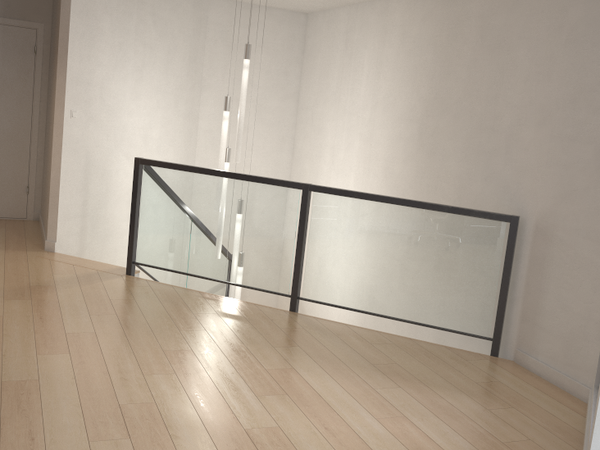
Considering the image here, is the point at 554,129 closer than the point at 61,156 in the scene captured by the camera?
Yes

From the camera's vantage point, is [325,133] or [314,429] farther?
[325,133]

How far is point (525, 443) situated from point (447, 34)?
3.50 metres

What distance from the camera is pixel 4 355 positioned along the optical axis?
165 inches

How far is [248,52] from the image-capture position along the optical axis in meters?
6.76

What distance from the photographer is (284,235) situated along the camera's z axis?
5.64 meters

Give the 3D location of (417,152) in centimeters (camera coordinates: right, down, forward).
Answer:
(103, -64, 632)

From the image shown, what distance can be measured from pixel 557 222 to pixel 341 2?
3.99 metres

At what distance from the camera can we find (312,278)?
5582mm

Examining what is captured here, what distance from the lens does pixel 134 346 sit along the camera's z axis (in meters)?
4.55

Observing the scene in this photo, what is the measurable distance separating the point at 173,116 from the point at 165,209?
7.77ft

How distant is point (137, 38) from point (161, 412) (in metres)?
4.72

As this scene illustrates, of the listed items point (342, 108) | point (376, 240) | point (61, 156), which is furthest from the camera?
point (342, 108)

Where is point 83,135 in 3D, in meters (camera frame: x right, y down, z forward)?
(-2.01, -0.83, 6.85)

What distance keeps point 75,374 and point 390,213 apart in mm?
2424

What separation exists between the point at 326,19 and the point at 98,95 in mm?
2826

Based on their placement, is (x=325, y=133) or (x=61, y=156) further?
(x=325, y=133)

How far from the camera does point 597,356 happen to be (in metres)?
4.29

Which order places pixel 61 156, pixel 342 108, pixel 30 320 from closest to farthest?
pixel 30 320 < pixel 61 156 < pixel 342 108

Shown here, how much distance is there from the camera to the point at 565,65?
4634mm

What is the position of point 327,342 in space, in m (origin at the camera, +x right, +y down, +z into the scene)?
(0.19, 0.80, 5.00)

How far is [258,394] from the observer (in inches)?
157

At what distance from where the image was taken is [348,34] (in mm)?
7735
